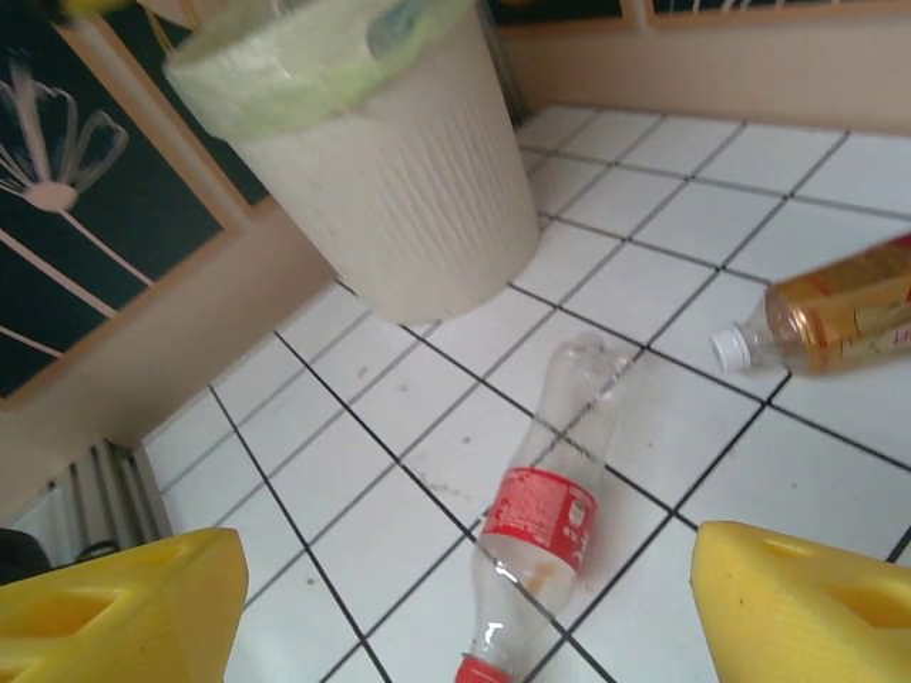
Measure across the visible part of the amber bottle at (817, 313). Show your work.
Actual size ≈ 6.6 cm
Endpoints: (806, 272), (833, 373)
Size in pixels = sqrt((833 - 806)^2 + (373 - 272)^2) = 105 px
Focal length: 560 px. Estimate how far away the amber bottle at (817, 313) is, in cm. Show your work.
Depth = focal length * actual size / size in pixels = 560 * 6.6 / 105 = 35.2 cm
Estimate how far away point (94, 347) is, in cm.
65.5
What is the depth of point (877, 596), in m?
0.07
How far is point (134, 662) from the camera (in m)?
0.06
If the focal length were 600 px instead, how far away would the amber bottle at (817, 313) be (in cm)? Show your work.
Depth = focal length * actual size / size in pixels = 600 * 6.6 / 105 = 37.7 cm
